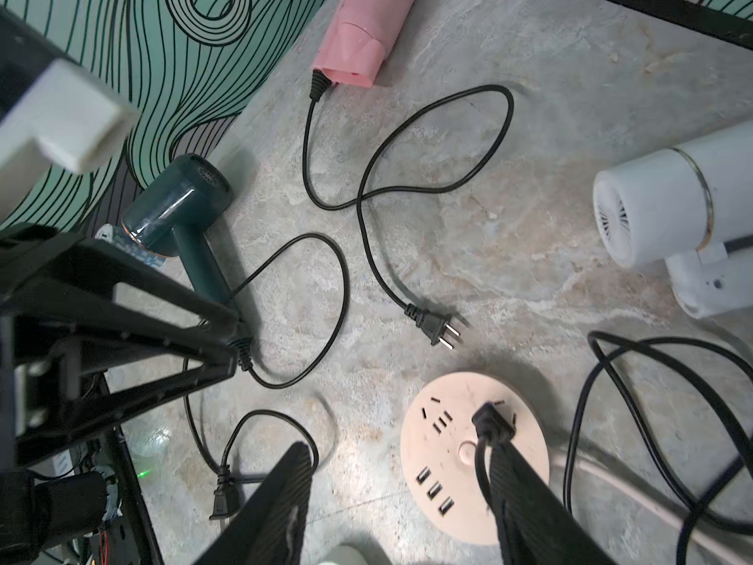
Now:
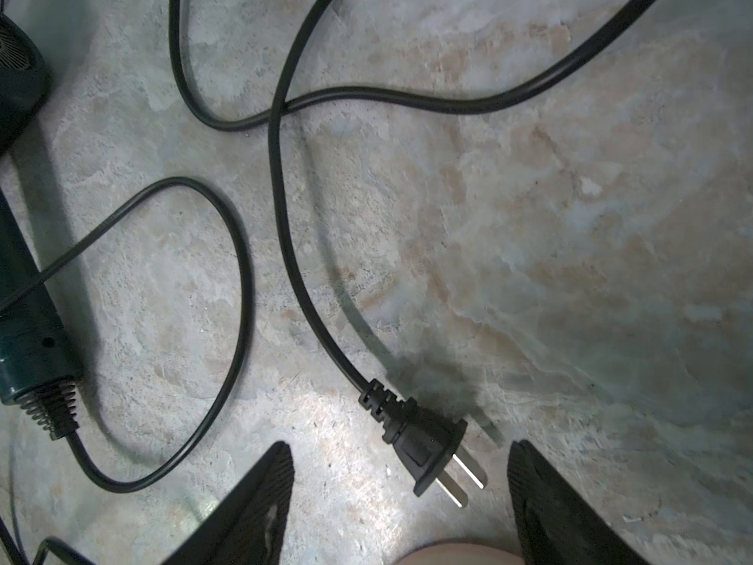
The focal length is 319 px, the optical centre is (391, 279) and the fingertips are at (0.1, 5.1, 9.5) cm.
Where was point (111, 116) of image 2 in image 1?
[267, 209]
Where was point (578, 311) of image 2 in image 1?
[493, 264]
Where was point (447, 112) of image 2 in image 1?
[433, 193]
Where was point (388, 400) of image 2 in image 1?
[417, 309]
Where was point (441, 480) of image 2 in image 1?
[443, 338]
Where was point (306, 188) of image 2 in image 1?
[373, 231]
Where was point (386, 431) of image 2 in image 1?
[416, 321]
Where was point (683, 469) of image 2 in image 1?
[539, 318]
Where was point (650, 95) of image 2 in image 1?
[510, 179]
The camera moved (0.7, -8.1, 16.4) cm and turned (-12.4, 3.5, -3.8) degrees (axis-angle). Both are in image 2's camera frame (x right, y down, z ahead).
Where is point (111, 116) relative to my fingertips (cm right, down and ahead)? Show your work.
Same point in image 1: (267, 209)
Lens distortion: small
With the camera's turn undone = (267, 209) rotated by (12.4, -3.5, 3.8) degrees = (241, 119)
Disparity in x = 241 − 111 = 130 px
Pixels from centre = 241 − 391 = -150 px
Depth = (focal length × move right − pixels from centre × move ahead) / disparity = (319 × 0.7 − (-150) × 16.4) / 130 = (223.3 − (-2460)) / 130 = 2683.3 / 130 = 20.6 cm
Right of the camera ≈ -18.3 cm
Down from the camera ≈ -9.9 cm
Offset = (right, down, depth) − fingertips = (-18.3, -9.9, 20.6) − (0.1, 5.1, 9.5) = (-18.4, -15.0, 11.1) cm
Would the fingertips close on that exact spot? no
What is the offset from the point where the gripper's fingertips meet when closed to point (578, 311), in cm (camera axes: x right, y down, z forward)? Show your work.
Same point in image 1: (493, 264)
Lens distortion: small
With the camera's turn undone = (493, 264) rotated by (12.4, -3.5, 3.8) degrees = (478, 200)
Disparity in y = 200 − 311 = -111 px
Pixels from centre = 200 − 279 = -79 px
Depth = (focal length × move down − pixels from centre × move ahead) / disparity = (319 × (-8.1) − (-79) × 16.4) / (-111) = (-2583.9 − (-1295.6)) / (-111) = -1288.3 / (-111) = 11.6 cm
Right of the camera = (x − centre x) × depth / focal length = (578 − 391) × 11.6 / 319 = 6.8 cm
Down from the camera = (y − centre y) × depth / focal length = (311 − 279) × 11.6 / 319 = 1.2 cm
Offset = (right, down, depth) − fingertips = (6.8, 1.2, 11.6) − (0.1, 5.1, 9.5) = (6.7, -3.9, 2.1) cm
Would the fingertips close on that exact spot? no
